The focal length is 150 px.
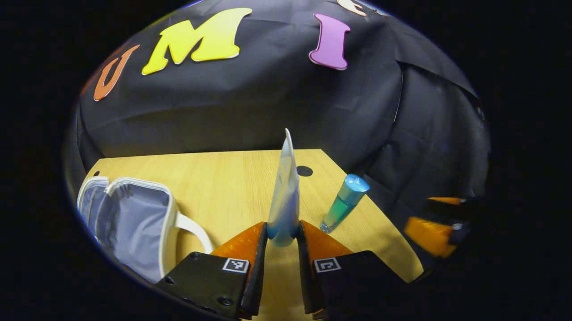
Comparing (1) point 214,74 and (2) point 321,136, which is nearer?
(1) point 214,74

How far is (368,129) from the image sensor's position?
584 mm

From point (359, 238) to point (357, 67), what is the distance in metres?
0.641

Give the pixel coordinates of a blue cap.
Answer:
(355, 185)

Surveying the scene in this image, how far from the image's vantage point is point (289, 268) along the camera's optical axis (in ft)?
0.559

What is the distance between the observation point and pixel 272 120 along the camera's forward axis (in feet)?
1.464

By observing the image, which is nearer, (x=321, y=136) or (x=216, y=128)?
(x=216, y=128)

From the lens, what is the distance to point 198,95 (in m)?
0.313

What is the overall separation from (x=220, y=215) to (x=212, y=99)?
1.154ft

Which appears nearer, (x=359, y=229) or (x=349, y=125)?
(x=359, y=229)

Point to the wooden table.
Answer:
[214, 187]

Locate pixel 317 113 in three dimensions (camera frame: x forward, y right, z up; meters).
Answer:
(0.474, 0.113, 0.205)

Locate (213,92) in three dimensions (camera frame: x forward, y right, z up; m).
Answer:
(0.327, -0.207, 0.230)

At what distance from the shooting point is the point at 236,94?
1.164 ft

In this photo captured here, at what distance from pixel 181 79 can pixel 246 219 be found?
1.514 ft

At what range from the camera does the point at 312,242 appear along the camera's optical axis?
9.4 centimetres

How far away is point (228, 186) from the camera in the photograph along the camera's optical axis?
32.8 centimetres

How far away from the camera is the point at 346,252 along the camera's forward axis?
7.5 cm

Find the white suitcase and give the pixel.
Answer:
[129,223]

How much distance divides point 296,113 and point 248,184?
11.97 inches
